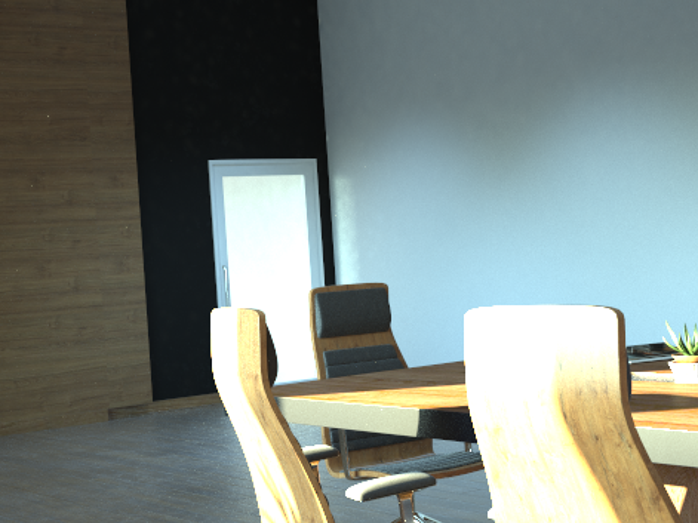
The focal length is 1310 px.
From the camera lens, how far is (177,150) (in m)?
11.4

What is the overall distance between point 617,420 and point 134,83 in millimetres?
9191

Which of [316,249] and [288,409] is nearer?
[288,409]

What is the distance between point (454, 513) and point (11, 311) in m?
5.19

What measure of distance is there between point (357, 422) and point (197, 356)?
7.62m

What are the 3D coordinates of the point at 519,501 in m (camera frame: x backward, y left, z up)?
(-2.74, -0.35, -0.49)

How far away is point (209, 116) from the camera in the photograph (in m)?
11.6

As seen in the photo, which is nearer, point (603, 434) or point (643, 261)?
point (603, 434)

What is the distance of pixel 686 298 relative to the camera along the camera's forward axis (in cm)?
939

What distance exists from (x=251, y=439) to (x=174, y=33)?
8.30 meters

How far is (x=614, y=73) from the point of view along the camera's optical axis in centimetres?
978

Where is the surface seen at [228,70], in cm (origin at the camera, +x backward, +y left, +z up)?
(-1176, 108, 172)

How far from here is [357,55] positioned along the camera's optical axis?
1200 centimetres

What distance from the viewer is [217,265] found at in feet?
38.0

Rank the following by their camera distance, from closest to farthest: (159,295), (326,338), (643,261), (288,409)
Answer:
(288,409) → (326,338) → (643,261) → (159,295)

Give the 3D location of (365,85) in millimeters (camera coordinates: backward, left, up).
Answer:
(-11948, -140, 1593)

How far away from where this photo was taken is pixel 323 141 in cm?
1241

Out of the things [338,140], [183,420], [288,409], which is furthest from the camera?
[338,140]

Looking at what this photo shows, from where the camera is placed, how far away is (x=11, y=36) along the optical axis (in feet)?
33.9

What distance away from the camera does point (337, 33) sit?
1222cm

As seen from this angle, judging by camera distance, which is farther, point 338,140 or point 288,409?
point 338,140

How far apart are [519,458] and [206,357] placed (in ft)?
29.4

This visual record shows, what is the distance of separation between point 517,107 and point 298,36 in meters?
2.66
